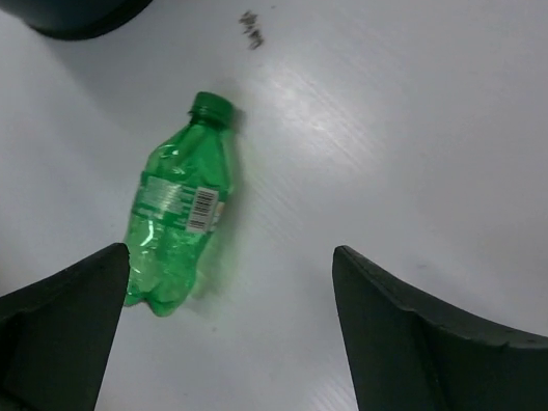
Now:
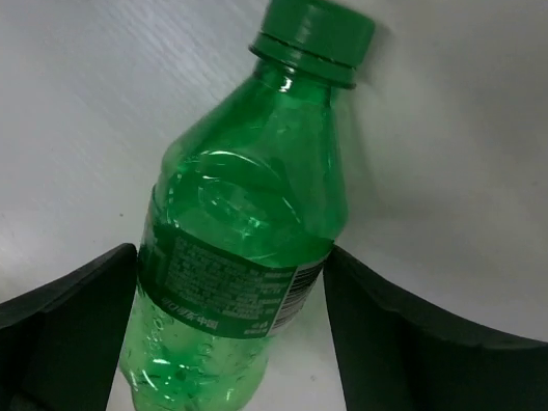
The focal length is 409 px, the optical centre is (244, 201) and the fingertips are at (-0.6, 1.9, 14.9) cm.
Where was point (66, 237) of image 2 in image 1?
[75, 235]
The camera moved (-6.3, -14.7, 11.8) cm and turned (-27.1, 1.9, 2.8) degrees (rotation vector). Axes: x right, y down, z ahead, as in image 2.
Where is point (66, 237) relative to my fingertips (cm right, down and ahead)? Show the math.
In image 1: (75, 235)
Lens distortion: small
Corrected for the turn = (75, 235) rotated by (27.1, -1.9, -2.8) degrees = (43, 42)
Parallax in y = 42 − 237 = -195 px
Pixels from centre = 42 − 201 = -159 px
Depth = (focal length × move down − pixels from centre × move ahead) / parallax = (409 × (-14.7) − (-159) × 11.8) / (-195) = (-6012.3 − (-1876.2)) / (-195) = -4136.1 / (-195) = 21.2 cm
Right of the camera = (x − centre x) × depth / focal length = (66 − 244) × 21.2 / 409 = -9.2 cm
Down from the camera = (y − centre y) × depth / focal length = (237 − 201) × 21.2 / 409 = 1.9 cm
From the fingertips = (right, down, depth) − fingertips = (-9.2, 1.9, 21.2) − (-0.6, 1.9, 14.9) = (-8.6, 0.0, 6.3) cm
Is that point where the fingertips would close? no
